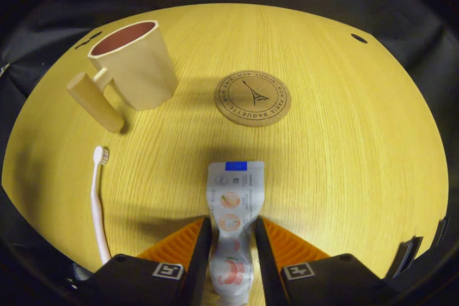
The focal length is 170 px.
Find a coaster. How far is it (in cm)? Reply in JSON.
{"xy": [252, 94], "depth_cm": 20.6}
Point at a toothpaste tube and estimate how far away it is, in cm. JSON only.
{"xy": [233, 211], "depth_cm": 13.6}
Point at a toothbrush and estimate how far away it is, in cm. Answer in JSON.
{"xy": [99, 151], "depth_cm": 16.9}
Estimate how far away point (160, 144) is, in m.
0.185
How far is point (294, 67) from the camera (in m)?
0.236
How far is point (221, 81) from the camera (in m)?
0.217
